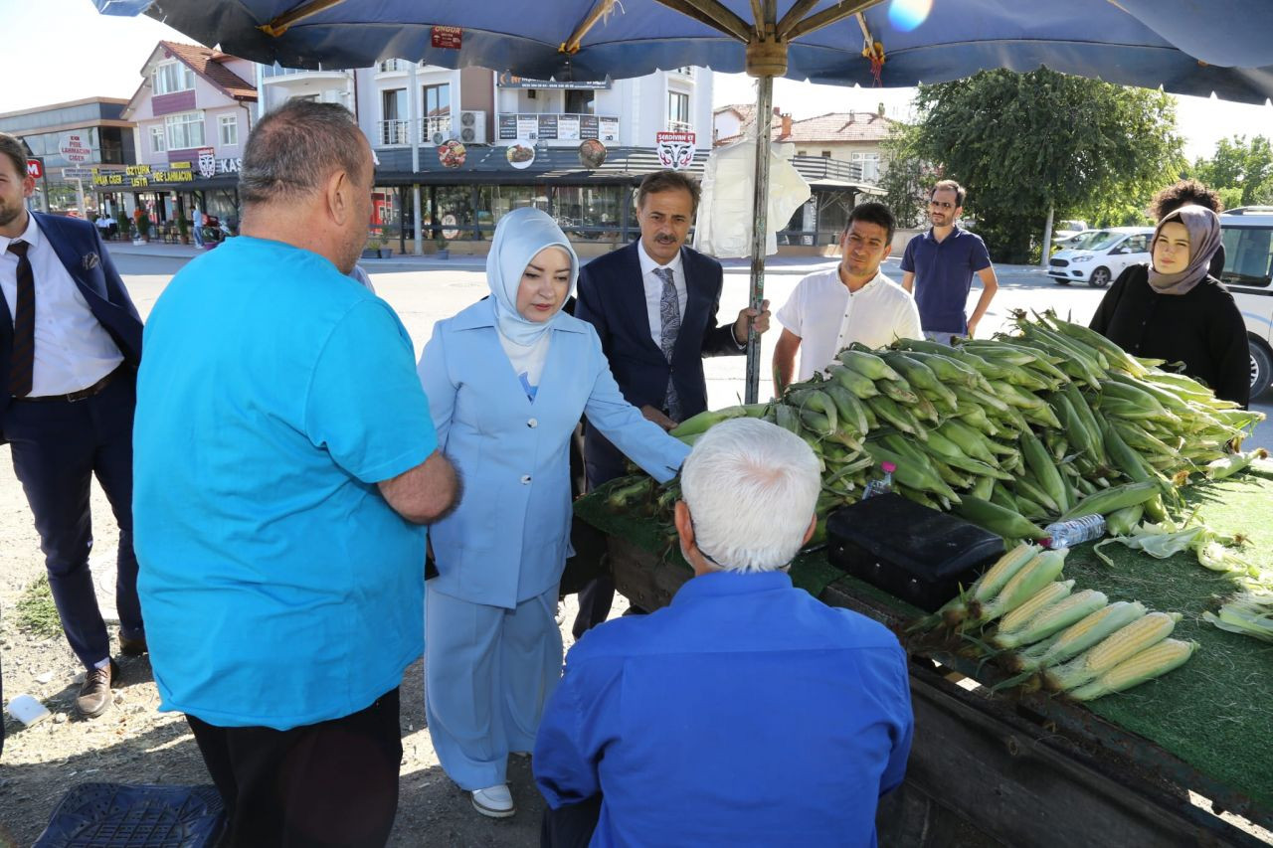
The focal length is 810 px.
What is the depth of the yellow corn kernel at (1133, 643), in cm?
182.9
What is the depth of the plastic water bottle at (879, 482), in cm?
258.2
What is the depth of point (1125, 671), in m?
1.786
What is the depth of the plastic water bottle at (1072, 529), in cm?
254.3
